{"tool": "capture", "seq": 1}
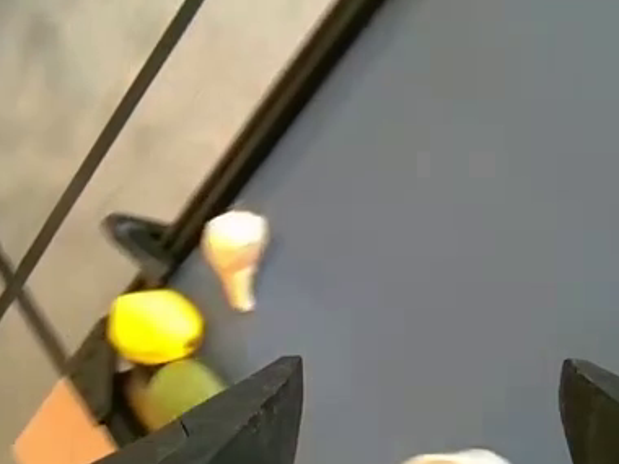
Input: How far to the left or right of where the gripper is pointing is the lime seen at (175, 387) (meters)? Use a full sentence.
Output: The lateral move that lines the hand up with the lime seen at (175, 387) is 0.136 m left.
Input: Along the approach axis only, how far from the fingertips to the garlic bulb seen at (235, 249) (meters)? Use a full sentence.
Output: Only counting the approach direction, the garlic bulb seen at (235, 249) is forward of the fingertip plane by 0.234 m.
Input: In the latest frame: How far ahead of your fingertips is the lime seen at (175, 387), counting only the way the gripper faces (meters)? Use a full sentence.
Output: Depth-wise, along the approach, the lime seen at (175, 387) lies in front of the fingers by 0.200 m.
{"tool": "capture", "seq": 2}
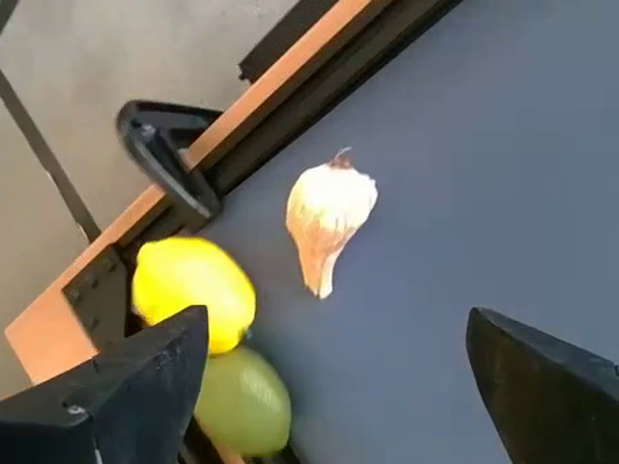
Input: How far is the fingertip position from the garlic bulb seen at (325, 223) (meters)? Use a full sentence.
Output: The garlic bulb seen at (325, 223) lies roughly 0.081 m from the fingertips.
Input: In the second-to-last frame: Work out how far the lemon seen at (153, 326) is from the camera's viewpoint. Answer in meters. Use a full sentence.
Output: Measured from the camera, the lemon seen at (153, 326) is 0.349 m away.
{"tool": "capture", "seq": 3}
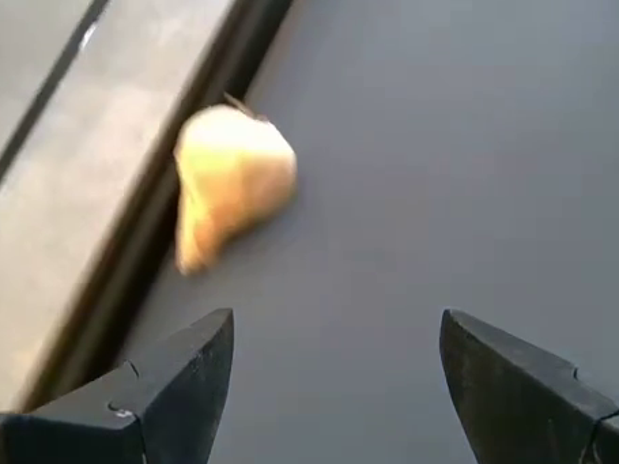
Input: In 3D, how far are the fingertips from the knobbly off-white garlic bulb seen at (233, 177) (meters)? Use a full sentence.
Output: The knobbly off-white garlic bulb seen at (233, 177) is located 0.075 m from the end effector's fingertips.
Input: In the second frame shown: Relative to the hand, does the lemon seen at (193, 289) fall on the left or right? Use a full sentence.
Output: The side of the gripper that the lemon seen at (193, 289) is on is the left.
